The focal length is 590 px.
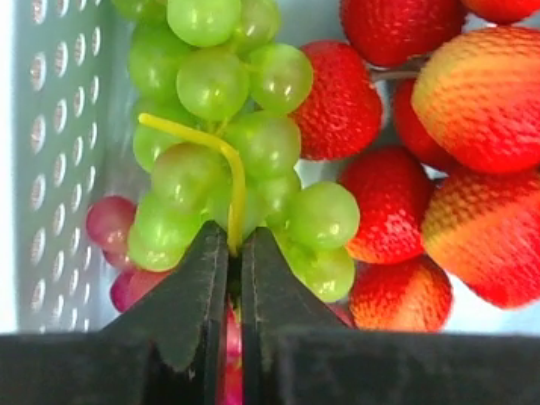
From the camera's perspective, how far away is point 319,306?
94mm

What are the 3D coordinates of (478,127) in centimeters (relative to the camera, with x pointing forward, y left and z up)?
(13.6, -4.7, 1.7)

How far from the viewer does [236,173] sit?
0.138m

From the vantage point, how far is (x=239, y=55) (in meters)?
0.156

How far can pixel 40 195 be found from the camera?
0.144 m

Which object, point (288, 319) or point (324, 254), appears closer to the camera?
point (288, 319)

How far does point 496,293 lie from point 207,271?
9.3cm

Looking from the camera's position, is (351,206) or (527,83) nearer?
(527,83)

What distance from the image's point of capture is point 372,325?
0.204m

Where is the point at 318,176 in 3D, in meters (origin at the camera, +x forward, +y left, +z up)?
(0.209, -0.017, 0.009)

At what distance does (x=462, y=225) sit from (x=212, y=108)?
0.234ft

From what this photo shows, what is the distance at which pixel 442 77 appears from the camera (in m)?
0.137

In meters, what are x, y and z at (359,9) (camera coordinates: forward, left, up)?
(0.167, -0.025, 0.055)

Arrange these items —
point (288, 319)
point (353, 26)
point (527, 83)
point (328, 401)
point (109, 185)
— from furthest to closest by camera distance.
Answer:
point (109, 185) → point (353, 26) → point (527, 83) → point (288, 319) → point (328, 401)

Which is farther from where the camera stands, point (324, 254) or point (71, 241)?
point (71, 241)

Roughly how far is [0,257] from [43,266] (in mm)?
22

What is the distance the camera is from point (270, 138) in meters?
0.149

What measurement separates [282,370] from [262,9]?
0.132 metres

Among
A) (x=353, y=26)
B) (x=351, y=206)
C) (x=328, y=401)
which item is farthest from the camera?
(x=353, y=26)

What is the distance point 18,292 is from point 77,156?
1.88 inches

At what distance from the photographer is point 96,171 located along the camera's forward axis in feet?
0.634

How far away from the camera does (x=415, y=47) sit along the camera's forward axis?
0.166 meters

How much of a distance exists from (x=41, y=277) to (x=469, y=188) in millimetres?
114
